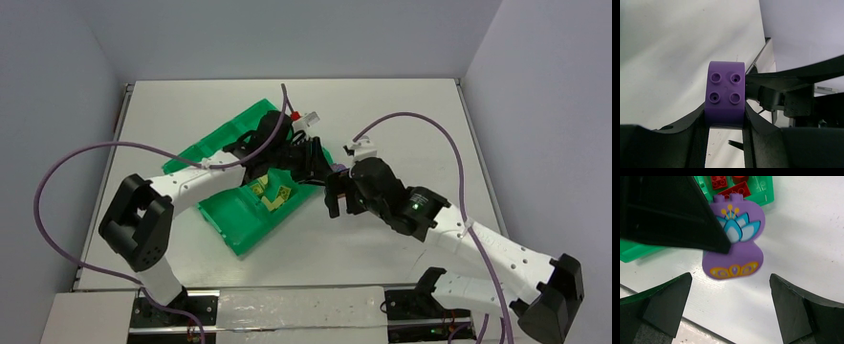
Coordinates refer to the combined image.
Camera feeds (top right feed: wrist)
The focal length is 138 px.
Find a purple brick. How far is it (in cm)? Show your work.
Location: (725, 92)
Edge pixels: (723, 128), (726, 61)
Size in the image = sqrt((726 - 723)^2 + (128 - 61)^2) = 67 px
True size: about 5.7 cm
Depth = focal length * true size / size in the image = 138 * 5.7 / 67 = 11.7 cm
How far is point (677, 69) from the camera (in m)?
0.271
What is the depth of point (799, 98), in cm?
19.1
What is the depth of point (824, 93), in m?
0.637
